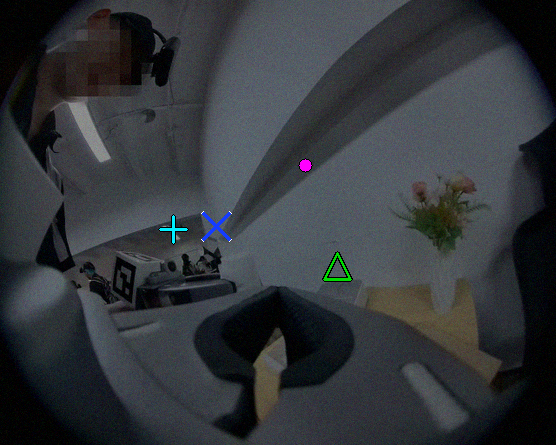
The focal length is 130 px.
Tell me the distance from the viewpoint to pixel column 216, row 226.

238.5 cm

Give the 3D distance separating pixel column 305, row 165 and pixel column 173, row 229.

595.9 cm

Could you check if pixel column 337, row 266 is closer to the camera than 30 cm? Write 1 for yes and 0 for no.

0

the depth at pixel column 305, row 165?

63.3 cm

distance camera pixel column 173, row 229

454.2 cm

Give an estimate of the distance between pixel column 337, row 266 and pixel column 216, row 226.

230.9 cm

